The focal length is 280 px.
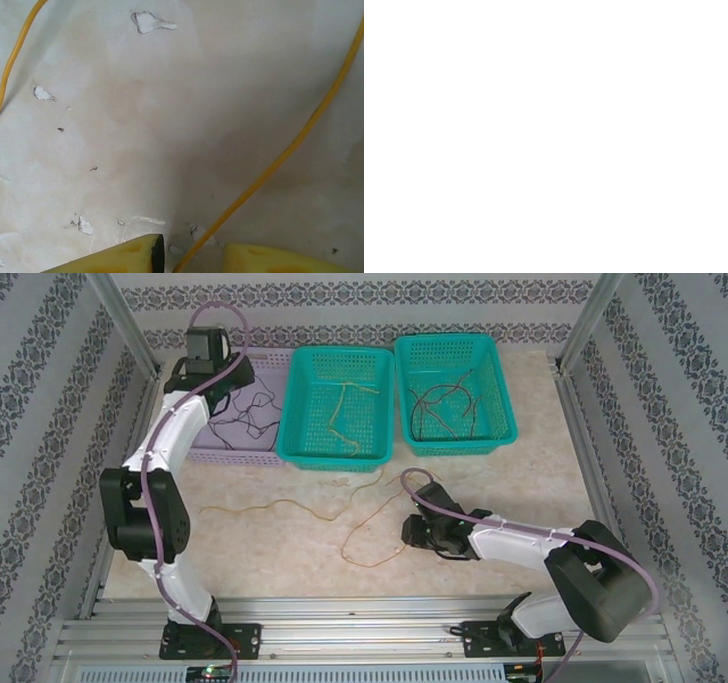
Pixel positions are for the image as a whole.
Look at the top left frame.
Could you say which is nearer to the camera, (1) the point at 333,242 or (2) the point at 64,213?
(1) the point at 333,242

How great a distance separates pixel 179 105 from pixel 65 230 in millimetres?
69

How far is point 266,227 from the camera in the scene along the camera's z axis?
0.271 feet

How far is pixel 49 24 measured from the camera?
0.356ft

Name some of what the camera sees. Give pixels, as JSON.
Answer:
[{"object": "yellow cable", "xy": [302, 135]}]

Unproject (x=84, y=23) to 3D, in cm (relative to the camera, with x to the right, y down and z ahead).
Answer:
(-3.5, -4.0, 10.2)

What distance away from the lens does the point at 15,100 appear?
11.8 centimetres

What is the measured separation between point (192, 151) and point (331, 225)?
4.6 cm

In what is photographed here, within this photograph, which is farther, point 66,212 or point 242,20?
point 66,212

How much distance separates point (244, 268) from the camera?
2.74 inches

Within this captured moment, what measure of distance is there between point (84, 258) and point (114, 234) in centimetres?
2.9

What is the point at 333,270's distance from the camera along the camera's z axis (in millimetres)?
64

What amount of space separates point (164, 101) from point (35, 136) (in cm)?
5.9

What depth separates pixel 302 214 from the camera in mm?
78

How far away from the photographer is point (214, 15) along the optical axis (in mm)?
84

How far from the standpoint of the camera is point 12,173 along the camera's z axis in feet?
0.399

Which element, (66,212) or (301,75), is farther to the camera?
(66,212)

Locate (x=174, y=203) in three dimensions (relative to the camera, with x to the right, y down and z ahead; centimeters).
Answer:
(-0.2, 2.2, 9.4)
